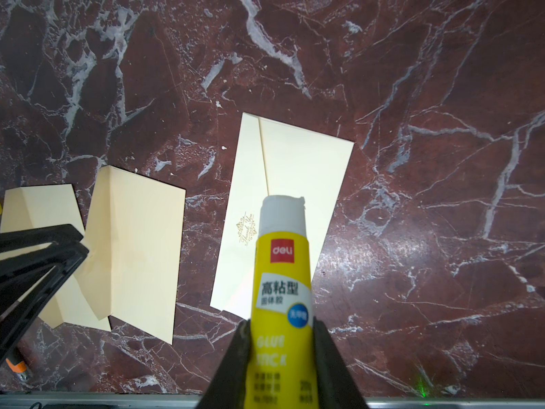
> Can you tell if point (337, 76) is closer to the camera than point (148, 22)? Yes or no?
yes
> Checking: how far is point (51, 206) from point (60, 17)? In mm, please.
Around 232 mm.
> Which would the camera see as farther away: point (51, 206) or point (195, 101)?
Point (51, 206), it's more distant.
> What's the length of the vector from point (229, 254) to point (81, 177)? In mm, please.
That's roughly 229 mm.
